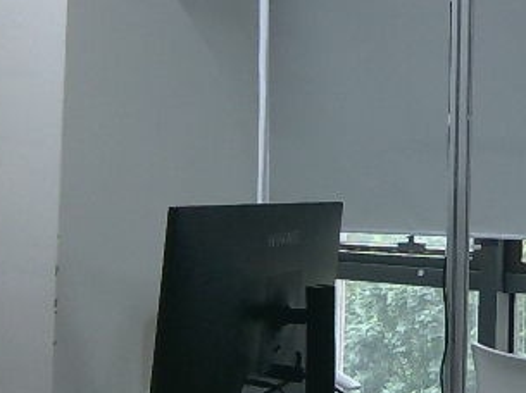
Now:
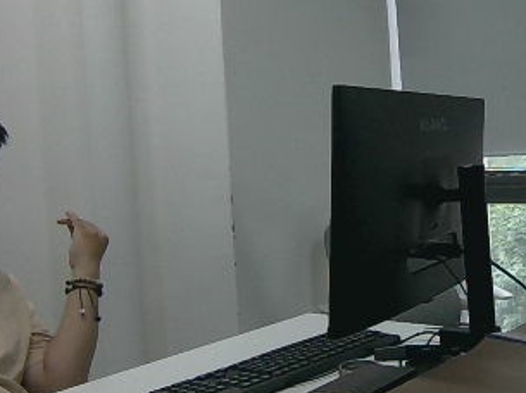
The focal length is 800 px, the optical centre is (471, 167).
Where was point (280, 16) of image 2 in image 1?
[133, 73]
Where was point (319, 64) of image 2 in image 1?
[173, 126]
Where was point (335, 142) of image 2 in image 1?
[166, 270]
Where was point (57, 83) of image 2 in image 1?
out of view
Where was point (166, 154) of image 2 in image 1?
out of view
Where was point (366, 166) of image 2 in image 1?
[202, 293]
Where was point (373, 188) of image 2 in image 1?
[208, 317]
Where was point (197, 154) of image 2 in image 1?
[21, 217]
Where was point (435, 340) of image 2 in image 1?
out of view
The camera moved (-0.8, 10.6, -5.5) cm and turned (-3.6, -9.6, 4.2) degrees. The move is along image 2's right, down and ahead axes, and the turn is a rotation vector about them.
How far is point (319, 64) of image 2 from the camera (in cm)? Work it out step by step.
Match in image 1: (173, 126)
Lens distortion: small
Corrected for the turn = (173, 126) rotated by (3.6, 9.6, -4.2) degrees = (313, 95)
Shift in y = 95 − 64 = 31 px
Pixels from centre = 95 − 167 = -72 px
Depth = (focal length × move down − pixels from centre × move ahead) / shift = (800 × 10.6 − (-72) × (-5.5)) / 31 = (8480 − 396) / 31 = 8084 / 31 = 260.8 cm
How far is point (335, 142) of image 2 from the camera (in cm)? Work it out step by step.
Match in image 1: (166, 270)
Lens distortion: small
Corrected for the turn = (166, 270) rotated by (3.6, 9.6, -4.2) degrees = (319, 232)
Shift in y = 232 − 142 = 90 px
Pixels from centre = 232 − 167 = 65 px
Depth = (focal length × move down − pixels from centre × move ahead) / shift = (800 × 10.6 − 65 × (-5.5)) / 90 = (8480 − (-357.5)) / 90 = 8837.5 / 90 = 98.2 cm
